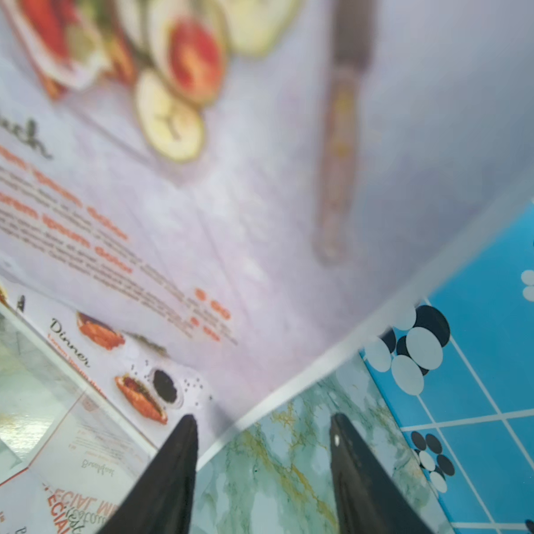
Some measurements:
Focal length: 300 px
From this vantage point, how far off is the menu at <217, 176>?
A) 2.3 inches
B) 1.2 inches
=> A)
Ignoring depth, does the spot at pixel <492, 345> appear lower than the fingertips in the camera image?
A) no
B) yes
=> A)
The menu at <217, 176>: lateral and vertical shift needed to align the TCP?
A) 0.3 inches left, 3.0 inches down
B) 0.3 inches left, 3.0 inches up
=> B)
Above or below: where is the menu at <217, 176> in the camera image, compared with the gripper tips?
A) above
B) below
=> A)
